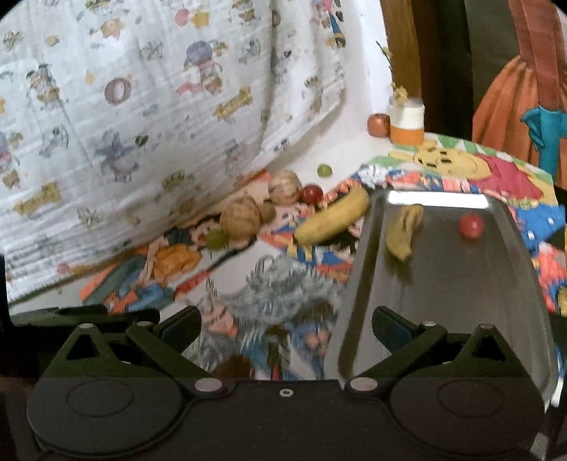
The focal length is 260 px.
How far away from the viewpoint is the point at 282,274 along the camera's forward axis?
279 millimetres

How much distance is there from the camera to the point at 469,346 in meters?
0.063

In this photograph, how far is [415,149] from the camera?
1.629 ft

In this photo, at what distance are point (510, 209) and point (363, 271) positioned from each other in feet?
0.823

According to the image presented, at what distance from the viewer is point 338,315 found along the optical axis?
22.5 cm

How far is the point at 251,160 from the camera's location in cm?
41.7

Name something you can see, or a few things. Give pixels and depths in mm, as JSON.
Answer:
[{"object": "quilt", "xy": [141, 106], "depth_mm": 263}, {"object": "banana", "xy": [402, 234], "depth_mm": 256}]

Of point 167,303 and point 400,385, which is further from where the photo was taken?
point 167,303

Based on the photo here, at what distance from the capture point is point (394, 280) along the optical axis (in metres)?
0.246

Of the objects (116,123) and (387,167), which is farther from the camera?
(387,167)

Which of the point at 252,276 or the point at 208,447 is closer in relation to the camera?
the point at 208,447

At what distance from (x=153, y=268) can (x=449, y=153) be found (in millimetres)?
576

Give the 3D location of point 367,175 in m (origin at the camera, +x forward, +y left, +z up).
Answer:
(0.431, -0.139, 0.119)

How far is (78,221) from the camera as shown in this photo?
265mm

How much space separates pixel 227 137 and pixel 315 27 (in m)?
0.285

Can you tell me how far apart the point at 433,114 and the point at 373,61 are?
0.693 feet

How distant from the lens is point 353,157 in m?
0.501

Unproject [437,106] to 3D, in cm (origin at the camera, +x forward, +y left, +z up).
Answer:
(57.7, -41.9, 38.2)
